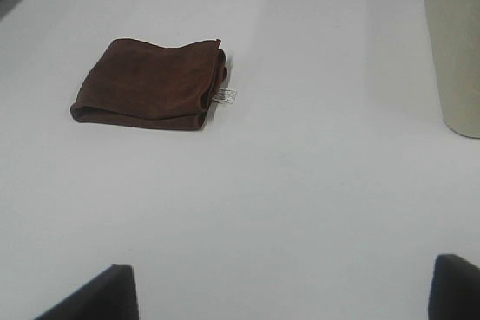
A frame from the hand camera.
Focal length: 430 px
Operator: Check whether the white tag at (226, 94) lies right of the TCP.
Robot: No
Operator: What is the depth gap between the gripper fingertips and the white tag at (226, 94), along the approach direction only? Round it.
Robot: 17 inches
